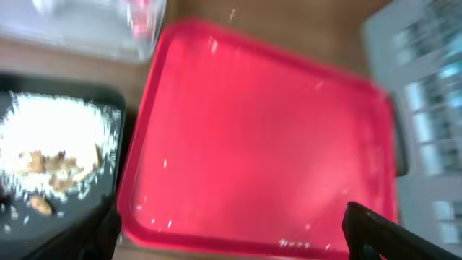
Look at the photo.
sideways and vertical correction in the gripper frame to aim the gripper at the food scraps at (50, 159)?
Left: 18.8 cm; down: 6.1 cm.
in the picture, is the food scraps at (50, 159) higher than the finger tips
Yes.
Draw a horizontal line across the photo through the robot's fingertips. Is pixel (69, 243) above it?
No.
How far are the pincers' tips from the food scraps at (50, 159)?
23.7 cm.
